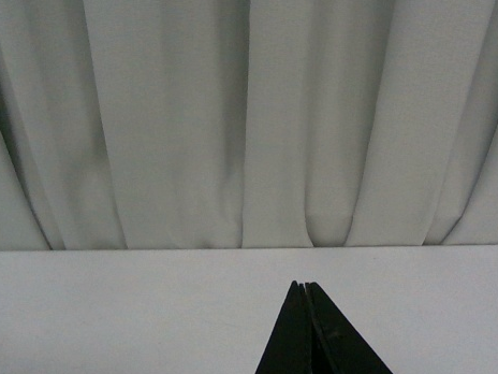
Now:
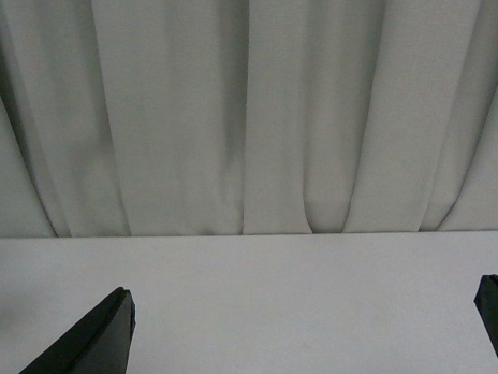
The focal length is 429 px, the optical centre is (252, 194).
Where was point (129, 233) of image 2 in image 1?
[125, 246]
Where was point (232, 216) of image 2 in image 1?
[231, 229]
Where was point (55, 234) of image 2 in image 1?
[49, 247]
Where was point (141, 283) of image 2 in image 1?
[135, 300]
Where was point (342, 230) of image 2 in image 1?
[344, 244]
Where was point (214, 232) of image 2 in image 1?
[212, 245]
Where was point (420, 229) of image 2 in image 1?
[424, 243]
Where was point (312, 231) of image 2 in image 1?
[313, 245]
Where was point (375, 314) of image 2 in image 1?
[378, 334]
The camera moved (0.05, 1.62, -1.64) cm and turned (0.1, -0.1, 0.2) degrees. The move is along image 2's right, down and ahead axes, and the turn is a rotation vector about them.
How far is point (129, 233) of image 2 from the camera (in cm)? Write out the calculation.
In image 1: (125, 246)
Lens distortion: small
Without the rotation = (125, 246) rotated by (-0.1, 0.1, -0.2) degrees = (126, 247)
Disparity in y = 247 - 233 = 14 px
Pixels from centre = 247 - 194 = 53 px
Depth = (focal length * move down - pixels from centre * move ahead) / disparity = (429 * 1.62 - 53 * (-1.64)) / 14 = (694.98 - (-86.92)) / 14 = 781.9 / 14 = 55.9 cm
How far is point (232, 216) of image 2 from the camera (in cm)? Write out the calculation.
In image 1: (231, 229)
Lens distortion: small
Without the rotation = (231, 229) rotated by (-0.1, 0.1, -0.2) degrees = (232, 230)
Disparity in y = 230 - 216 = 14 px
Pixels from centre = 230 - 194 = 36 px
Depth = (focal length * move down - pixels from centre * move ahead) / disparity = (429 * 1.62 - 36 * (-1.64)) / 14 = (694.98 - (-59.04)) / 14 = 754.02 / 14 = 53.9 cm
